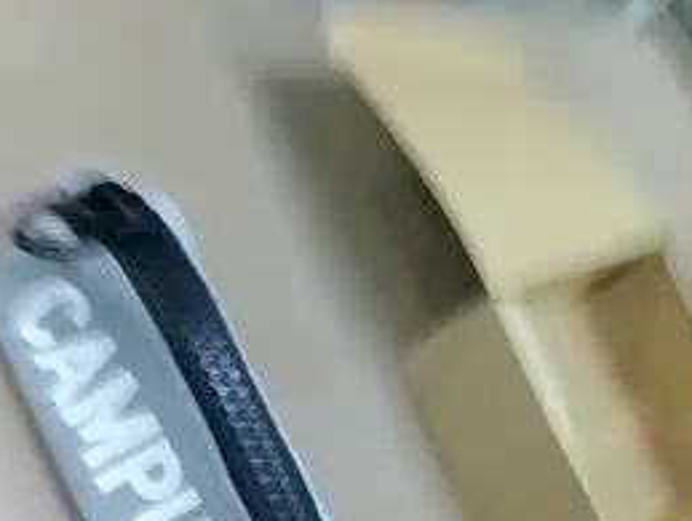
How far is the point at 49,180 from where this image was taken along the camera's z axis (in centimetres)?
47.8

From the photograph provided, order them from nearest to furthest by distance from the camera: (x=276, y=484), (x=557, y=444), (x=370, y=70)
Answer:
(x=276, y=484), (x=557, y=444), (x=370, y=70)

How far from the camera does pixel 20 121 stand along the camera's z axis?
0.48 m

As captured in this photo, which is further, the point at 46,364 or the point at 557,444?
the point at 557,444

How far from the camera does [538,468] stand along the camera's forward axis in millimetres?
531

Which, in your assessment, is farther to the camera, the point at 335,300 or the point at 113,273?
the point at 335,300

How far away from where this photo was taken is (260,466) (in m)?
0.37

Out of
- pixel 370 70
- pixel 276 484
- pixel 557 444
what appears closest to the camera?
pixel 276 484

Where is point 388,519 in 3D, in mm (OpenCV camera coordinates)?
(23, 142, 519)

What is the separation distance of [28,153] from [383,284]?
23.6 centimetres

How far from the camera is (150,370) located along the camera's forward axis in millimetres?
389

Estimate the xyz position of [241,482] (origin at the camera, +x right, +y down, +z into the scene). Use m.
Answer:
(-0.041, 0.085, 0.368)

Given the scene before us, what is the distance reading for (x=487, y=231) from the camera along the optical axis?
1.809ft

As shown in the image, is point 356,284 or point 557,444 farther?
point 356,284

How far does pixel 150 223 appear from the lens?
0.39 metres

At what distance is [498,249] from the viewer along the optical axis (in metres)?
0.55

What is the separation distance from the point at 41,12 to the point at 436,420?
1.098 feet

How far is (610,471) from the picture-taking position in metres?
0.67

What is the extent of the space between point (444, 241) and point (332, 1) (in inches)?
8.02

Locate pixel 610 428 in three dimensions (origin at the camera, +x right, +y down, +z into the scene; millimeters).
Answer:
(195, 123, 690)

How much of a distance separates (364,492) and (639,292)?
12.74 inches

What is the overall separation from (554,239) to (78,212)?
0.32 metres

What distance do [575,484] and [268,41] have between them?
34.8cm
